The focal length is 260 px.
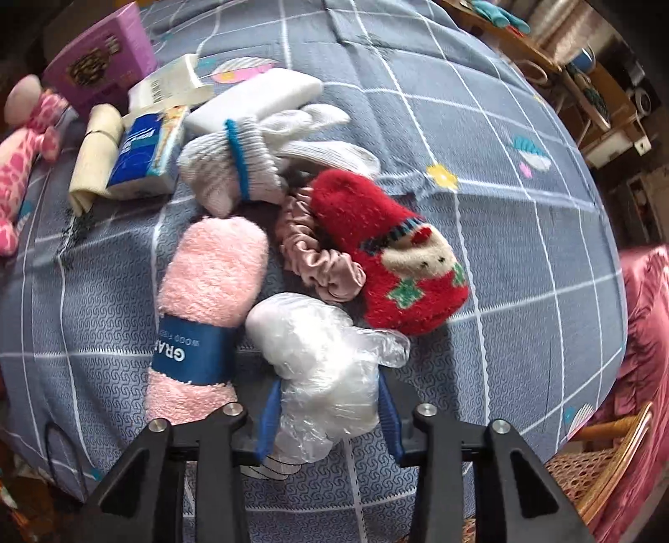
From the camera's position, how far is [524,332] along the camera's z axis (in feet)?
0.498

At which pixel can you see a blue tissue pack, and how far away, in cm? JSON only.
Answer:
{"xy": [146, 155], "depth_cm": 12.3}

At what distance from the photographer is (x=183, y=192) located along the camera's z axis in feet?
0.485

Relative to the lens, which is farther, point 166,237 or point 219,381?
point 166,237

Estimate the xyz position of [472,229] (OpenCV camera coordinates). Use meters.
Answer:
(0.103, -0.045, 0.161)

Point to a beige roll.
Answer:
[94,150]

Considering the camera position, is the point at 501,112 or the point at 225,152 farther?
the point at 501,112

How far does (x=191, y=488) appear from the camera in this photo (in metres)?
0.105

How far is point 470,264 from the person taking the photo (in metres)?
0.156

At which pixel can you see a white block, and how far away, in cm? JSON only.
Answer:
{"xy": [255, 100], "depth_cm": 13.9}

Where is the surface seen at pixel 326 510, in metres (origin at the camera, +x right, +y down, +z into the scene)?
(-0.001, 0.134, 0.115)

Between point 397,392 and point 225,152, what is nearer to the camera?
point 397,392

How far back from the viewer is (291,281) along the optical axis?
0.142 metres

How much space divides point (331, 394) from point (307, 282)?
0.049 metres

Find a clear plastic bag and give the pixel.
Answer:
(318, 355)

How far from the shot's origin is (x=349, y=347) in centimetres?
10.0

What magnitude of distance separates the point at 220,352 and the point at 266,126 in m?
0.118

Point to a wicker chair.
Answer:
(606,455)

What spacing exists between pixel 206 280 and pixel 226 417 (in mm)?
55

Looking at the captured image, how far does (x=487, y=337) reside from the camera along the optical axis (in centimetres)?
14.8

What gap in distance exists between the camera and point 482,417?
0.137 m

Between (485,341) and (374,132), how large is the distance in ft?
0.561

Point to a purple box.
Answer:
(100, 63)
